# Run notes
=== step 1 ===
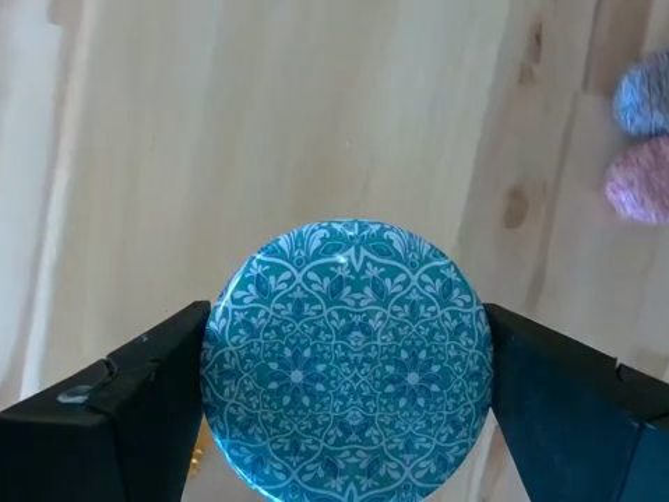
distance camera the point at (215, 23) 214 mm.
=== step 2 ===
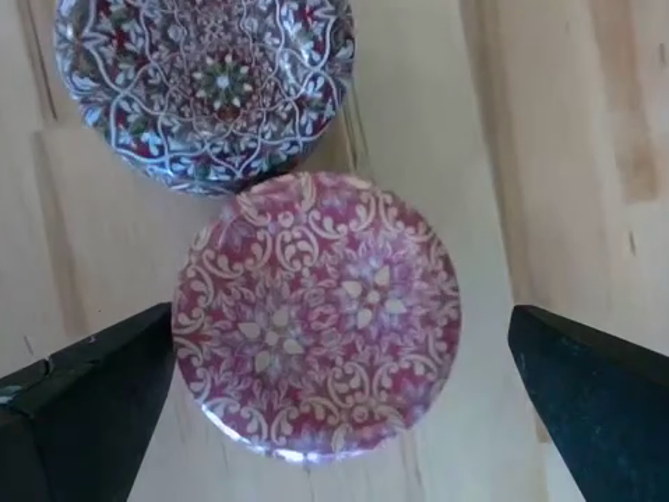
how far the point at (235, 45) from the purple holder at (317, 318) 58 mm.
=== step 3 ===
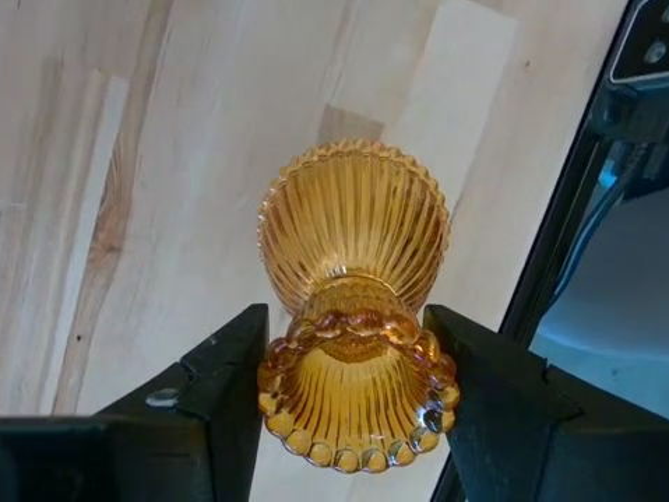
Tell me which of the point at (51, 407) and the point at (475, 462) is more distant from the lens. The point at (51, 407).
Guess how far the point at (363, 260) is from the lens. 127 mm.
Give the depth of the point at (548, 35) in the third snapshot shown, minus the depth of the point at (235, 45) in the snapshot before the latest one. 149 mm.
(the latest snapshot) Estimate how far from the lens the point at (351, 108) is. 230 mm.
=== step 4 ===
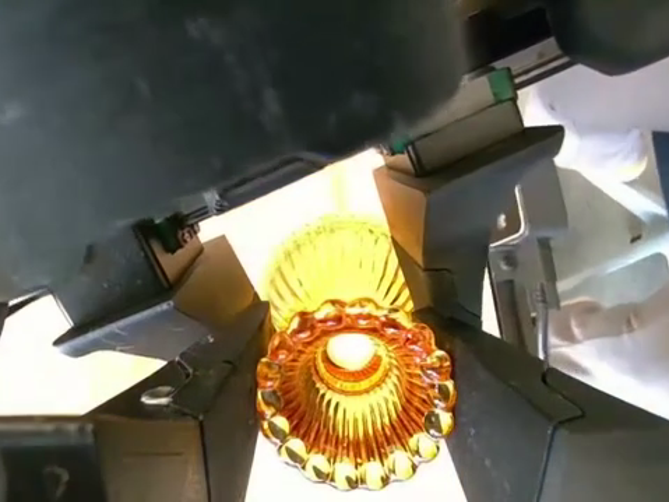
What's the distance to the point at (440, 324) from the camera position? 95 mm.
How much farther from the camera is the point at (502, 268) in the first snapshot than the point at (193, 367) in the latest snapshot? 300 mm.
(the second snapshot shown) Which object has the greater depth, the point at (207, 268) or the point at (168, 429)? The point at (168, 429).
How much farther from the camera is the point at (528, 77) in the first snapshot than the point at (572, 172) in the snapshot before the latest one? 110 mm.
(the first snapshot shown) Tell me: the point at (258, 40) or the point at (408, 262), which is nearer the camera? The point at (408, 262).
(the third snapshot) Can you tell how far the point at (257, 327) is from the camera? 90 mm.
